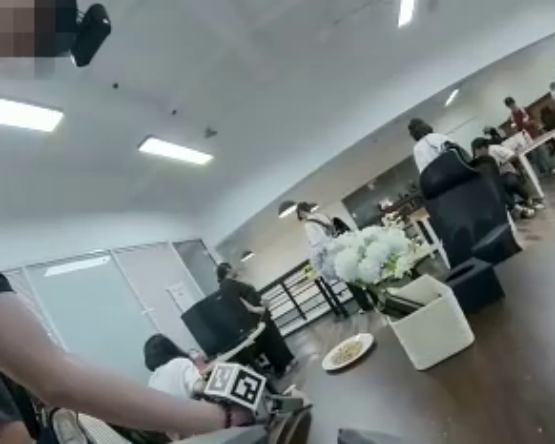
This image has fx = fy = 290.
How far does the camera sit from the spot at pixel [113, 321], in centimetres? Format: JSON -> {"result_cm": 273.8}
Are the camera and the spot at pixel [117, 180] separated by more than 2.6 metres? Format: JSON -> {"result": true}
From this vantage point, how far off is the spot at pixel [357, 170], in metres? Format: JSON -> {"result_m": 5.452}
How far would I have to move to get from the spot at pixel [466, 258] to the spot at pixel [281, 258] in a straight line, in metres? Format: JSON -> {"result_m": 4.064}
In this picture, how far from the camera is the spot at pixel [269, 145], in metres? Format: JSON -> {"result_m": 4.857}
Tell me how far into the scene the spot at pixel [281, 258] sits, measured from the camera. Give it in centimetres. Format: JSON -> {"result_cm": 526.4}
